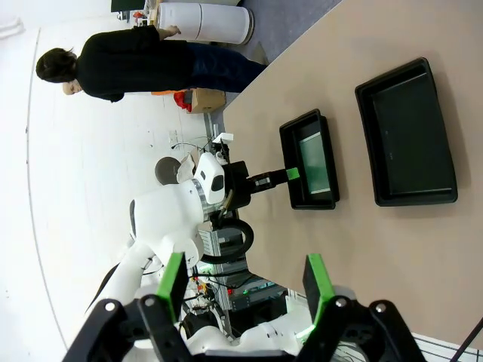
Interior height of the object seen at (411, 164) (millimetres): 29
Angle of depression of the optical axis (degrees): 25
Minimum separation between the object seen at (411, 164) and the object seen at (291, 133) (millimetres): 102
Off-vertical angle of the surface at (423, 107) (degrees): 89
